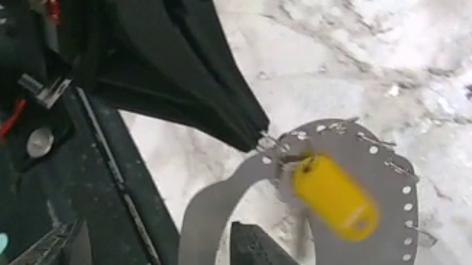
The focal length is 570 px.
Measured from the camera, the yellow key is 255 millimetres away.
The physical width of the yellow key comes out to 23 millimetres.
